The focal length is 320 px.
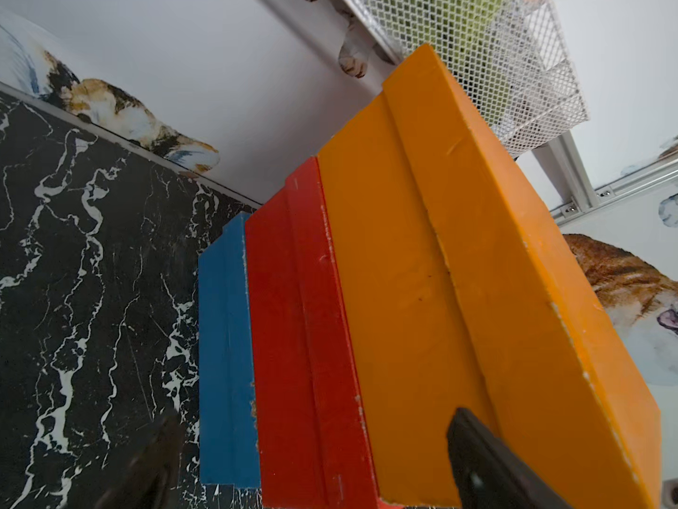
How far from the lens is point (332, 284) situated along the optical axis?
234 millimetres

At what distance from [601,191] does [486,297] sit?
2.317 ft

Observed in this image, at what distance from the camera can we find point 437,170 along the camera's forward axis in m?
0.196

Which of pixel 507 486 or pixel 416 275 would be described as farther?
pixel 416 275

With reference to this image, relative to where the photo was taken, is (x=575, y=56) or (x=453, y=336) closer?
(x=453, y=336)

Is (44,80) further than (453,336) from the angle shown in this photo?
Yes

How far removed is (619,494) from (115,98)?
55.1cm

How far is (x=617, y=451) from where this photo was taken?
12.6 cm

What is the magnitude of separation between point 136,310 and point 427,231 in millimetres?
321

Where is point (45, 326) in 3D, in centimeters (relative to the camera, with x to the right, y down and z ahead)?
(-27.1, 6.3, 27.4)

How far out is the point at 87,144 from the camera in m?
0.364

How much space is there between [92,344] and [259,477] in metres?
0.202

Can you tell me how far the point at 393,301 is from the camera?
0.201m

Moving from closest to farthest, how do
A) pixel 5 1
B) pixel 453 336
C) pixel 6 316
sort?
pixel 453 336
pixel 6 316
pixel 5 1

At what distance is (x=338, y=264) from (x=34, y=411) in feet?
0.918

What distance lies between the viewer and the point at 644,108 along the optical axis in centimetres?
52.8

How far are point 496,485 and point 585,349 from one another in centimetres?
9.5

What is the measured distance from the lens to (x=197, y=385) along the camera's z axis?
14.03 inches

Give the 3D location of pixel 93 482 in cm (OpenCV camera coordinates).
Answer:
(-21.2, 18.4, 26.2)

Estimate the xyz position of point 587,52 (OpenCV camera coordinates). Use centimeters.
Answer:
(33.0, -25.1, 43.6)

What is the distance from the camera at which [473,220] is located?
176 mm

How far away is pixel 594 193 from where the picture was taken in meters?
0.640

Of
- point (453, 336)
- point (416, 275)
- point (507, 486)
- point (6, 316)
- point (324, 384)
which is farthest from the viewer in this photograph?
point (6, 316)
